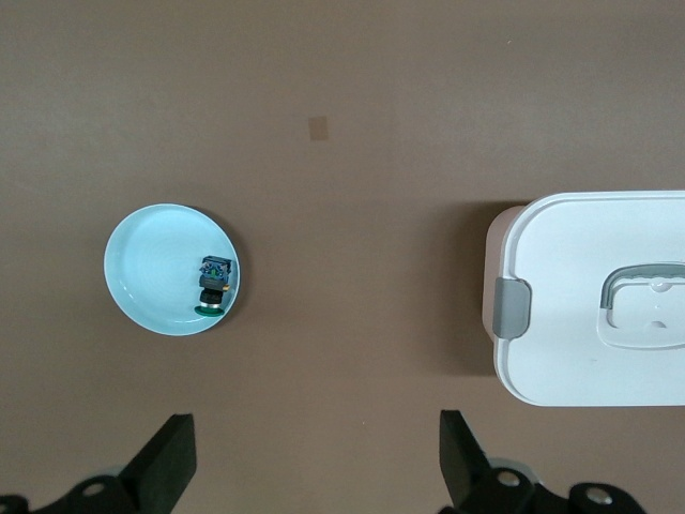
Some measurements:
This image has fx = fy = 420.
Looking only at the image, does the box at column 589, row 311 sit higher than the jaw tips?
Yes.

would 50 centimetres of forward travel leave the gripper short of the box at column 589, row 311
No.

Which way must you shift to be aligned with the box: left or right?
Easy: right.

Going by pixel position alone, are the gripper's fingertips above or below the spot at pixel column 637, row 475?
In the photo, the gripper's fingertips are above the spot at pixel column 637, row 475.

